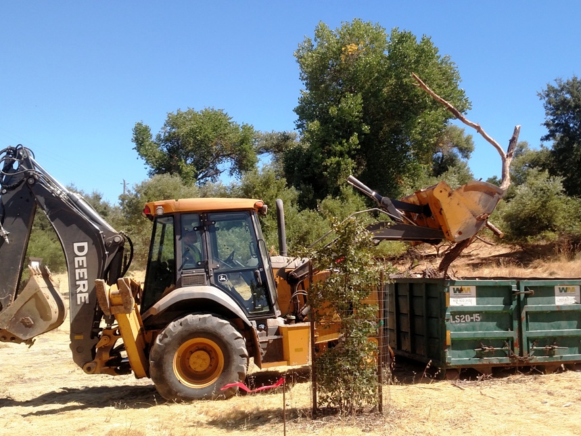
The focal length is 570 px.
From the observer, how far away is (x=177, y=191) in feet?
82.3

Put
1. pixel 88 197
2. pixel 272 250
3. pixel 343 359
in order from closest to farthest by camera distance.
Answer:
pixel 343 359, pixel 272 250, pixel 88 197

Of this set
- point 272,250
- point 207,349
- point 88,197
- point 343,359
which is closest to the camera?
point 343,359

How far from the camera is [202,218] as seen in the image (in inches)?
310

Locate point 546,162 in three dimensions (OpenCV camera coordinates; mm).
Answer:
(13250, -2858, 29884)

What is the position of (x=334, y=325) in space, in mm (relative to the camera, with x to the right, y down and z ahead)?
(478, 1173, 6254)

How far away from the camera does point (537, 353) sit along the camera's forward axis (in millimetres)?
8309

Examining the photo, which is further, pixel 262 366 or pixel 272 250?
pixel 272 250

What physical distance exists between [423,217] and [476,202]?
84 cm

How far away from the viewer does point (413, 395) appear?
7266 mm

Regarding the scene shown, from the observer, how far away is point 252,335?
25.4ft

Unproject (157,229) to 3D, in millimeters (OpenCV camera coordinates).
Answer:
(-1859, 166, 8041)

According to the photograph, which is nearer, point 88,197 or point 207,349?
point 207,349

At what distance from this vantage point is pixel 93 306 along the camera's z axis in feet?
25.3

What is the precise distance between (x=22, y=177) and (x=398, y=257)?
17.4 m

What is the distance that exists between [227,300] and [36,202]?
301cm

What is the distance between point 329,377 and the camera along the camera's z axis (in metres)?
6.11

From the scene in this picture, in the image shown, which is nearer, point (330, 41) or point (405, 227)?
point (405, 227)

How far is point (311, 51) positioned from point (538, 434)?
82.4 feet

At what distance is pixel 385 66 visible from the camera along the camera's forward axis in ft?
86.8

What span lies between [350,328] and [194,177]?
25.4 meters

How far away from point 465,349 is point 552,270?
13601 millimetres

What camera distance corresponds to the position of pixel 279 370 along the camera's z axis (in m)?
9.31
